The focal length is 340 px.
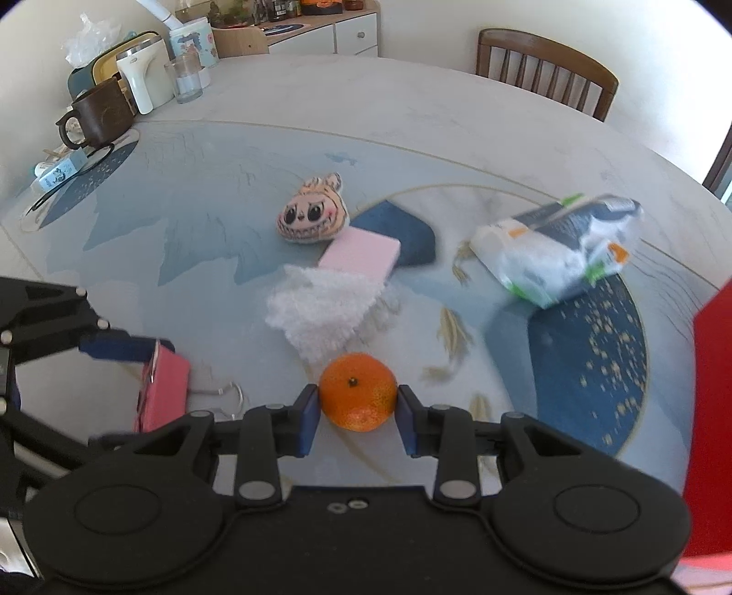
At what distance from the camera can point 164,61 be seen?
396 mm

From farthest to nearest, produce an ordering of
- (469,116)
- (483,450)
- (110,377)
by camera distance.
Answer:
(469,116)
(110,377)
(483,450)

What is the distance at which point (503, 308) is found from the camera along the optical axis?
0.205 m

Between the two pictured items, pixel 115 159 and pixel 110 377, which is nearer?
pixel 110 377

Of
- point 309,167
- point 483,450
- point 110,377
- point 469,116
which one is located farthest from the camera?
point 469,116

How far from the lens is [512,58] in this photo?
30.47 inches

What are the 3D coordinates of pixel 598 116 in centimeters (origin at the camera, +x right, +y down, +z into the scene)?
(72.1, -59.0, 70.5)

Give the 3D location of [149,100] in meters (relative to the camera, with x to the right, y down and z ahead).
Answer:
(-0.345, -0.350, 0.401)

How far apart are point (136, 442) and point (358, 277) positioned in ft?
0.507

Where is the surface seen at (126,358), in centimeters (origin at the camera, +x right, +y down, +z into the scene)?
(-13.3, 2.6, 16.2)

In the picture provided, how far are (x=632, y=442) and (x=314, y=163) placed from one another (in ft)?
1.116

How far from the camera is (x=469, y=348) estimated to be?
191 mm

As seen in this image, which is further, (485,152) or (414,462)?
(485,152)

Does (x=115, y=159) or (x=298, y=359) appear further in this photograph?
(x=115, y=159)

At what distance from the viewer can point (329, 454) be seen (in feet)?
0.532

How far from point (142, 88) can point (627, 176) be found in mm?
713

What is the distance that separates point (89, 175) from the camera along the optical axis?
1.141ft

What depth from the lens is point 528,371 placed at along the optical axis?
18.1 centimetres

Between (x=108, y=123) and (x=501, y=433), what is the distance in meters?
0.628

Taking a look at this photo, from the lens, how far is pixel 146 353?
16.8cm

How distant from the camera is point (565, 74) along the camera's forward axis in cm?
71.2

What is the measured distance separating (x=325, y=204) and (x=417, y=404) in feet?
0.499

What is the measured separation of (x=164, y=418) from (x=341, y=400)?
0.101m
